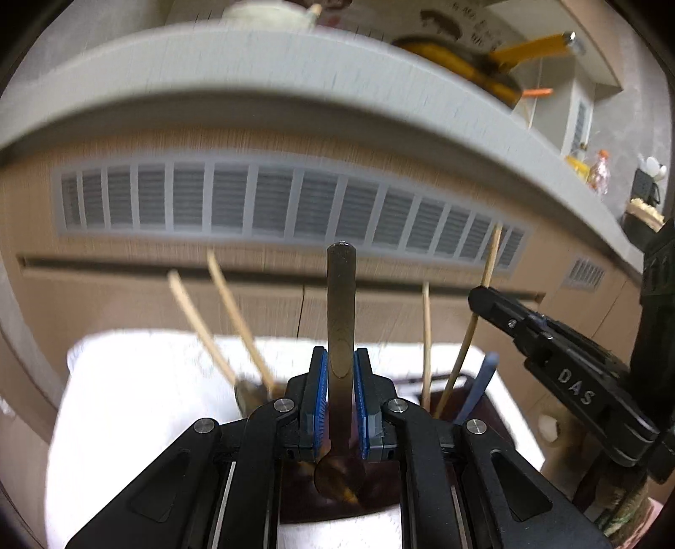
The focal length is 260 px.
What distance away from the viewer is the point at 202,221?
0.20 meters

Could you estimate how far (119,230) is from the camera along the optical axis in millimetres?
178

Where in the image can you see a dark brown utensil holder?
(338, 507)

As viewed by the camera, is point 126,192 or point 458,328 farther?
point 458,328

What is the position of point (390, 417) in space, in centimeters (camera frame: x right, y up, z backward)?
(1.7, -4.4, -7.7)

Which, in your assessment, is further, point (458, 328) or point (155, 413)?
point (458, 328)

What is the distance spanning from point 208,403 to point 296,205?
0.684ft

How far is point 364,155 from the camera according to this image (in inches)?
7.81

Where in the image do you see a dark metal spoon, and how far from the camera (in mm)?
(341,304), 114 mm

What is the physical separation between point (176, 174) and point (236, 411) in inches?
8.86

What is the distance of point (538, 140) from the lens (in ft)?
0.60

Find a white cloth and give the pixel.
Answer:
[139, 380]

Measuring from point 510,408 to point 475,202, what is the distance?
0.948 ft

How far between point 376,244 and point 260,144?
14.2 cm

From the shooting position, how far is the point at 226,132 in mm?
164

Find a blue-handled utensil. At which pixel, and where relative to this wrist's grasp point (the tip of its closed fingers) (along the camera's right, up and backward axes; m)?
[481,389], offset (0.120, -0.051, -0.049)

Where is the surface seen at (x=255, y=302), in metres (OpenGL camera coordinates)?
(-0.087, -0.018, -0.262)

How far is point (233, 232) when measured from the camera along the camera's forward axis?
0.692 ft

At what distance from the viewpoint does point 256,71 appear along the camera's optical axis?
12.4cm

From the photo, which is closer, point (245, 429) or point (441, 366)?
point (245, 429)

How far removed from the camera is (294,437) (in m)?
0.07

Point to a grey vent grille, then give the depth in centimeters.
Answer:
(274, 203), 20.6 centimeters
